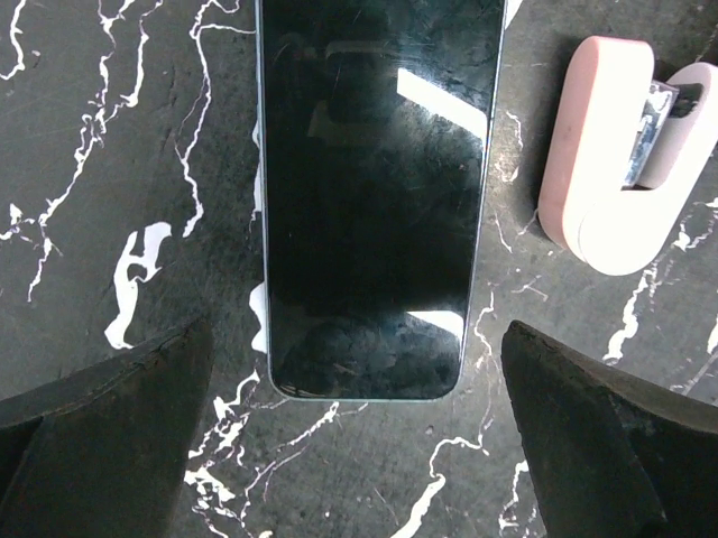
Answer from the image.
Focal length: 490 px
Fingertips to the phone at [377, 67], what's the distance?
8.0 centimeters
